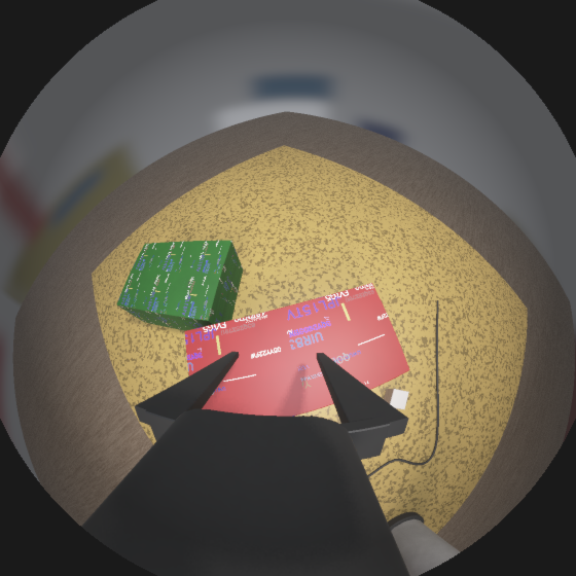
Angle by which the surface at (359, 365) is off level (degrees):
0
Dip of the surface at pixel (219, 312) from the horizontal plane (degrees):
90
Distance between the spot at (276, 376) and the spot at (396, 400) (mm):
186
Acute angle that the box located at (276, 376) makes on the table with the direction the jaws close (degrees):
15
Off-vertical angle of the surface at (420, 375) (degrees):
90
